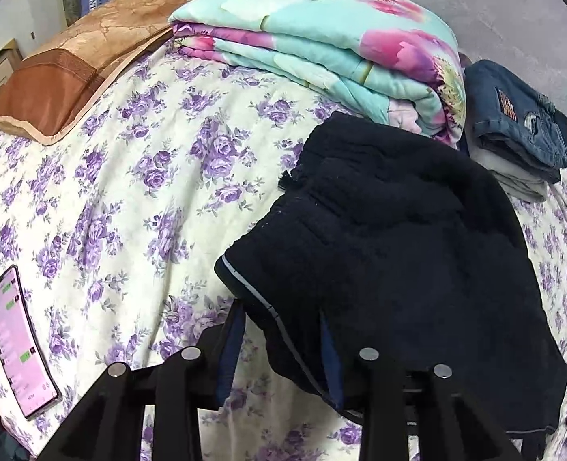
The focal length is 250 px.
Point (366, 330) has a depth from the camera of 12.7 centimetres.
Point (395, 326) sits 12.7 centimetres from the camera.
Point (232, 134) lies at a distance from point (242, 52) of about 14.6 centimetres.
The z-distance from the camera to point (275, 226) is 13.8 centimetres.
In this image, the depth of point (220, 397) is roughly 6.1 centimetres.
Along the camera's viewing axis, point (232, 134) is 23.1 centimetres out.
